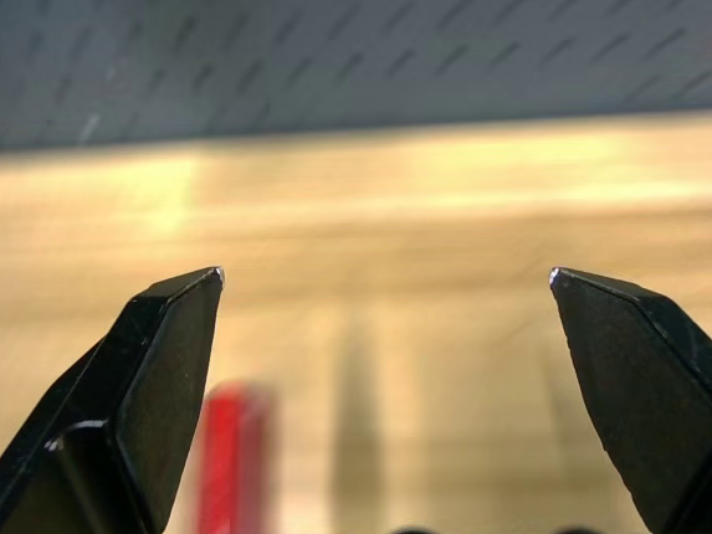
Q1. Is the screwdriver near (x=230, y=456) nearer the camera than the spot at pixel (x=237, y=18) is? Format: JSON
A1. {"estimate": true}

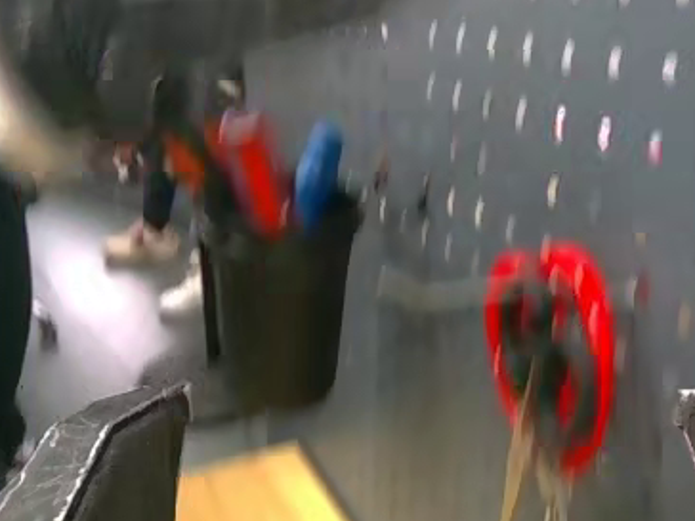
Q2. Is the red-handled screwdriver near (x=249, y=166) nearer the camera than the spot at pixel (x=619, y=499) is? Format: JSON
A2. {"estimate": false}

